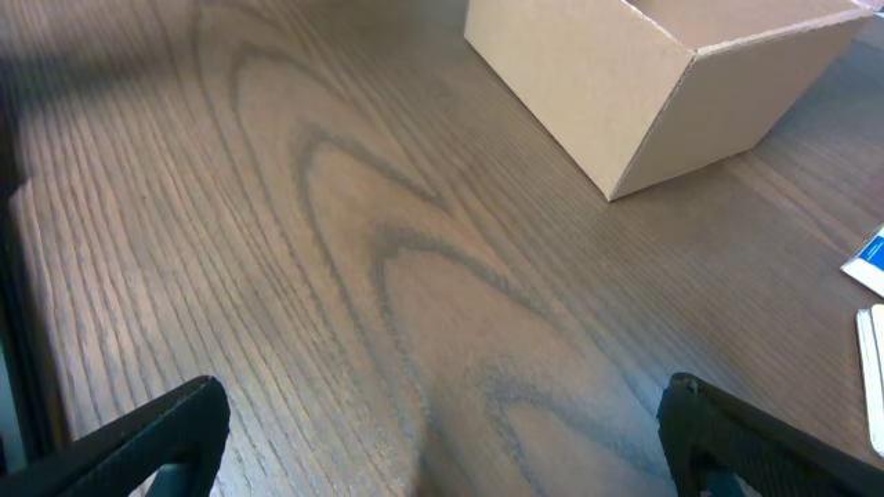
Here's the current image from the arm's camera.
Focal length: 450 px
Operator: Along the gripper's pointing direction, how far is the fingertip plane from the box at (658, 82)?
Robot: I'd say 0.166 m.
Operator: Relative to where the hand is now, is the box at (658, 82) left or right?
Robot: Right, judging by the image.
